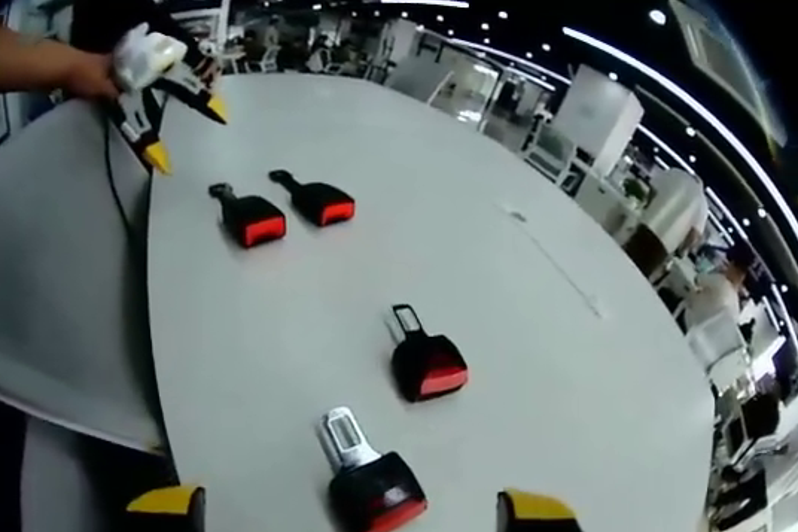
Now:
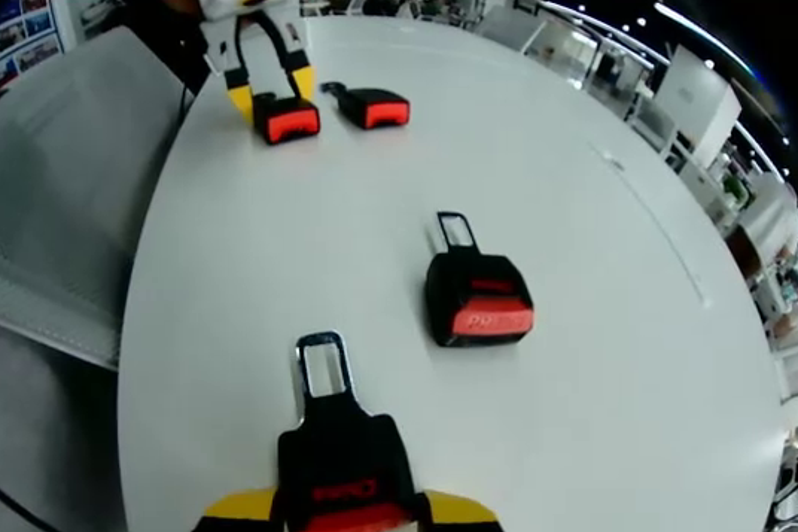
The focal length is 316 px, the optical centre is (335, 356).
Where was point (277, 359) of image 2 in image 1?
[304, 431]
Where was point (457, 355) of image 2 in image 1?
[423, 406]
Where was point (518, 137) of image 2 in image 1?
[438, 212]
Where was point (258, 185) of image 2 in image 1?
[246, 287]
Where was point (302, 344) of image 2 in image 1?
[326, 419]
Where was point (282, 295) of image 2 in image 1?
[296, 383]
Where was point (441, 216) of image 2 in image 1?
[395, 309]
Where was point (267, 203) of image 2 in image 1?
[260, 305]
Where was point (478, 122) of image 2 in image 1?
[405, 204]
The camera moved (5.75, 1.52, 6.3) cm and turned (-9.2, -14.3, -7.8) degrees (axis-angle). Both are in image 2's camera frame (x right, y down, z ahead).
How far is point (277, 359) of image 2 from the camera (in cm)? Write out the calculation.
Match in image 1: (304, 431)
Lens distortion: small
Without the rotation = (304, 431) rotated by (9.2, 14.3, 7.8) degrees = (377, 380)
Parallax in x = 377 - 277 = 100 px
Pixels from centre = 377 - 335 = 42 px
Depth = (focal length * move right - pixels from centre * move ahead) / parallax = (316 * 5.75 - 42 * 6.3) / 100 = (1817 - 264.6) / 100 = 1552.4 / 100 = 15.5 cm
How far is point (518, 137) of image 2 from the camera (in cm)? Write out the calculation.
Match in image 1: (438, 212)
Lens distortion: too large to triangulate
Estimated depth ≈ 25.2 cm
